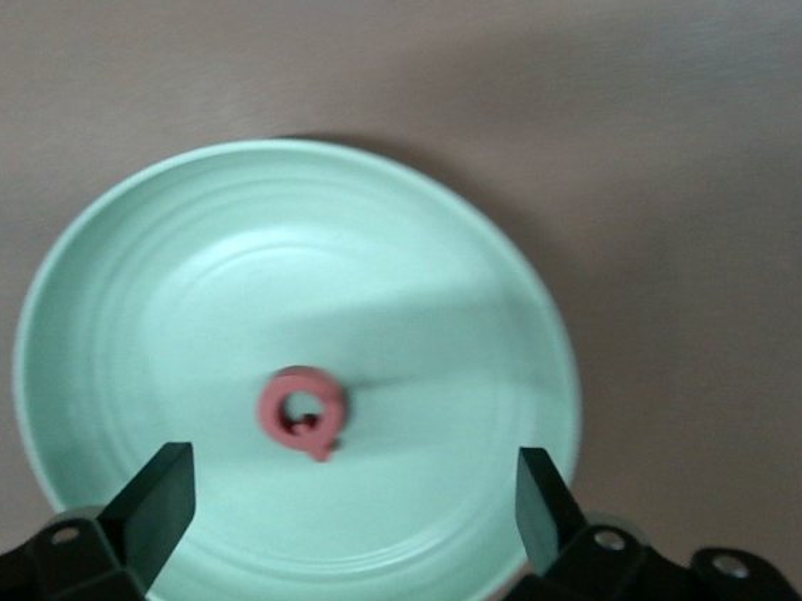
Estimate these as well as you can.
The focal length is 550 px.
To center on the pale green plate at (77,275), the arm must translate left.
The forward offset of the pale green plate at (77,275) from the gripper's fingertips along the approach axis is 0.03 metres.
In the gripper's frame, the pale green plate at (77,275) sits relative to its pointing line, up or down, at 0.06 metres up.
